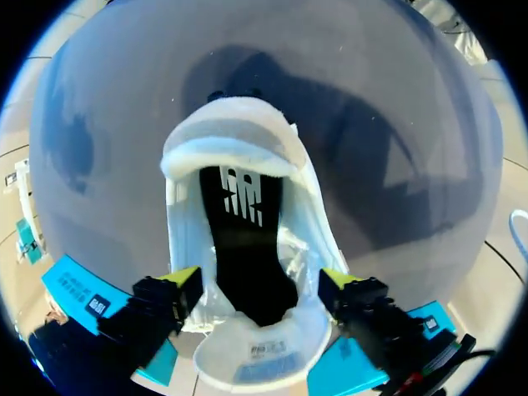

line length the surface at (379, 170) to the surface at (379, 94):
3 inches
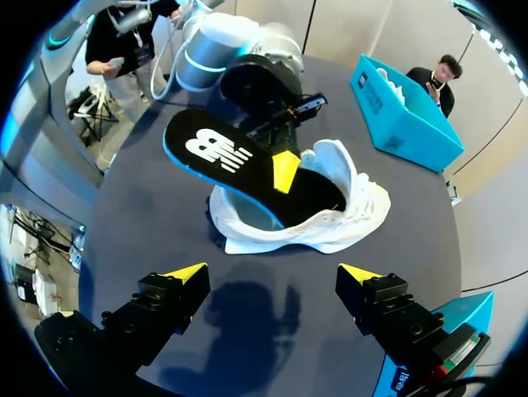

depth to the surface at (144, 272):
9 inches
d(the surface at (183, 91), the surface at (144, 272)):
20 inches
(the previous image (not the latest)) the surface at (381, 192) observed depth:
7 inches
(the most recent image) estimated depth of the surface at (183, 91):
17 inches
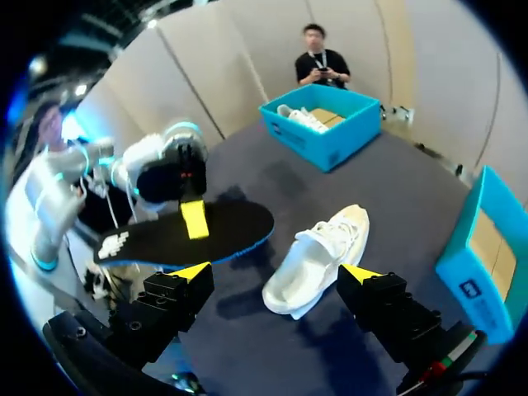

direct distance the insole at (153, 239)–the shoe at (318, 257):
10 inches
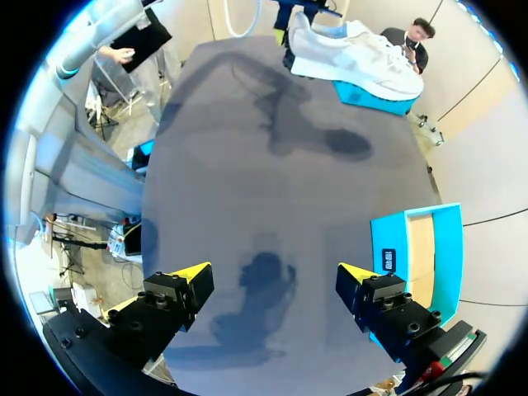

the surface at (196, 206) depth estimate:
16 inches
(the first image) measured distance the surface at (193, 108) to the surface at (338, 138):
6 inches
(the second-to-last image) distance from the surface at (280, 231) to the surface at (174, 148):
13 inches
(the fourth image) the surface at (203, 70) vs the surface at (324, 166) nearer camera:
The surface at (324, 166)
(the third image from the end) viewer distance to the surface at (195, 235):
10 inches
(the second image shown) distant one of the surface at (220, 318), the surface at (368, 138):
The surface at (368, 138)
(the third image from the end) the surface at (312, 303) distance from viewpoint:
9 inches
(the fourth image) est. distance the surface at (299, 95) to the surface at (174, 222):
22 inches
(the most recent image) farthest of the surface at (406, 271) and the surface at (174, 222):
The surface at (174, 222)
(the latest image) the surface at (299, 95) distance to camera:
20 inches
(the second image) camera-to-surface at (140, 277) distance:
9 inches
